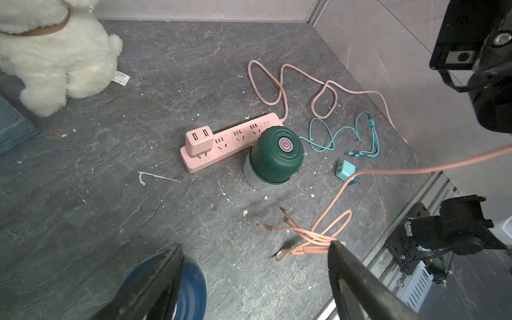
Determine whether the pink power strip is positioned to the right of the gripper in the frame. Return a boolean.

False

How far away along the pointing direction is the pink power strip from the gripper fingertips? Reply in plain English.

The pink power strip is 10.5in ahead.

